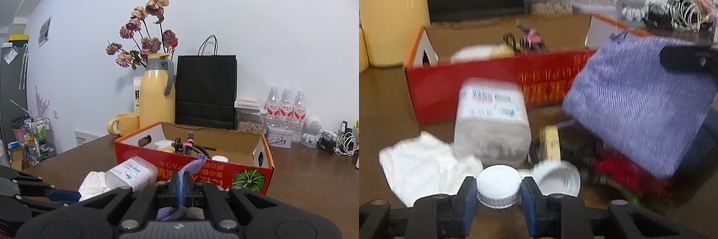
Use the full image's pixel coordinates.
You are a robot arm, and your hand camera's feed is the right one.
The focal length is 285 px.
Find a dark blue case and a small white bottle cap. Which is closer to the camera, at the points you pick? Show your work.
Dark blue case: pixel (711, 137), depth: about 20.8 cm
Small white bottle cap: pixel (498, 189), depth: about 13.8 cm
Comparison: 13.8 < 20.8
Answer: small white bottle cap
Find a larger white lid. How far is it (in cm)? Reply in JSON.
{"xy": [559, 179], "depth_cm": 19.6}
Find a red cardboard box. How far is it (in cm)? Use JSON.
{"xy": [435, 93], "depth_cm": 29.2}
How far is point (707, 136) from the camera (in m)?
0.210
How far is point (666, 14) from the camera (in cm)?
72.2
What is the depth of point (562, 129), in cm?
29.1
